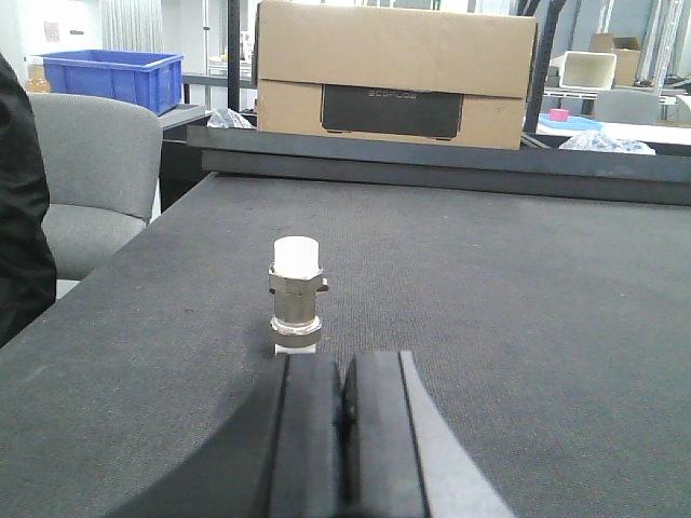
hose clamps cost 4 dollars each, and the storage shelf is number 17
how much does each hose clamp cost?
each hose clamp costs 4 dollars.
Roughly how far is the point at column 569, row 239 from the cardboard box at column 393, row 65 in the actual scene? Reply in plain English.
The actual distance between the point at column 569, row 239 and the cardboard box at column 393, row 65 is close to 40.2 cm.
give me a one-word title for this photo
workspace
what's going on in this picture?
a small metal fitting with a white top stands on a dark grey surface in front of the gripper, with boxes, chairs and other clutter in the background.
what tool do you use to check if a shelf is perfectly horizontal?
a spirit level
